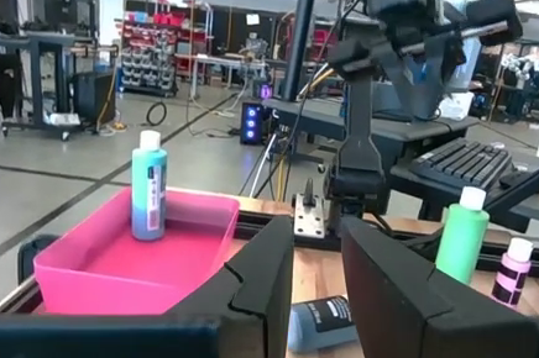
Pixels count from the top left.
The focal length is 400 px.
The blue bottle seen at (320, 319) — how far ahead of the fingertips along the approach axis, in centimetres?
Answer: 24.2 cm
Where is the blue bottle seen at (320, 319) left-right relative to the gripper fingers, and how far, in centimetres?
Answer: 3.0 cm to the right
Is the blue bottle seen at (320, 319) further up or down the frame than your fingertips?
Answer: down
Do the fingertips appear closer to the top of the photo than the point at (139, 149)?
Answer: no
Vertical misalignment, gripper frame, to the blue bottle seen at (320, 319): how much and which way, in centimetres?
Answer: 24.2 cm down
